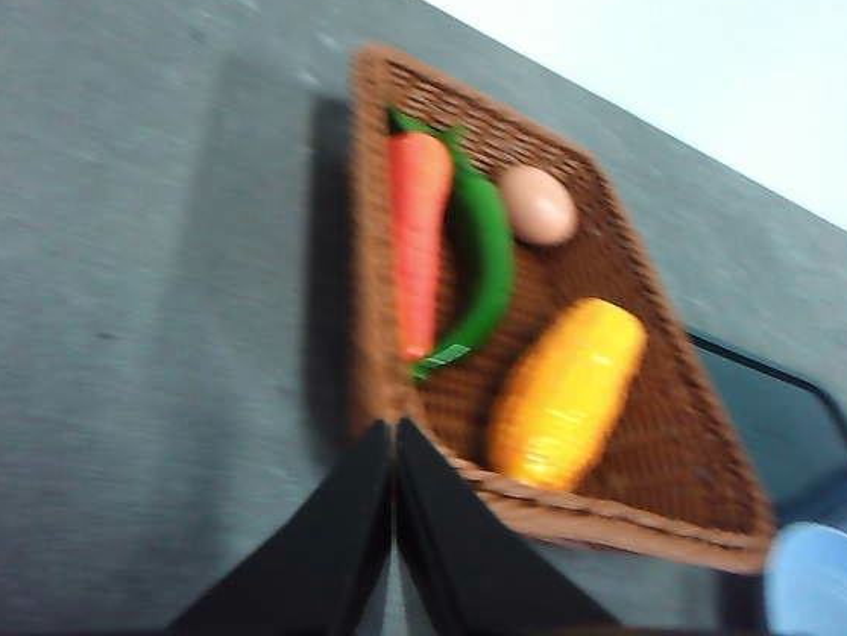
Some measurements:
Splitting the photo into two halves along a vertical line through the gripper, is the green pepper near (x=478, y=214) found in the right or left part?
Right
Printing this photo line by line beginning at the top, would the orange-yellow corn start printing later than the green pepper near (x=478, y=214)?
Yes
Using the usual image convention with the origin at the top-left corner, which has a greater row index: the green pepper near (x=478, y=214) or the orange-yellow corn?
The orange-yellow corn
